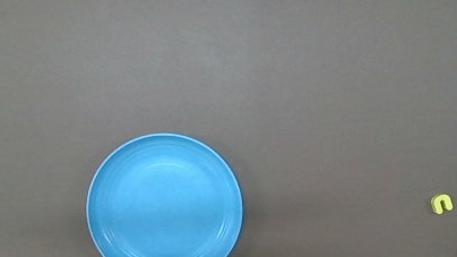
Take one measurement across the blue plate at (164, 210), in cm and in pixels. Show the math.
Actual span ≈ 20.0 cm
Edges: (86, 210), (242, 210)
Apparent span = 242 - 86 = 156 px
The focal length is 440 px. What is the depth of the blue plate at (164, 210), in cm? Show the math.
Distance from the camera = focal length * actual span / apparent span = 440 * 20.0 / 156 = 56.4 cm
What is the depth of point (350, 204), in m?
0.585
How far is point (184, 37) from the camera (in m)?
0.558
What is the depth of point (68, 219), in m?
0.581
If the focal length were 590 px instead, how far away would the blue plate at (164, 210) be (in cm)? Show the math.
Distance from the camera = focal length * actual span / apparent span = 590 * 20.0 / 156 = 75.6 cm
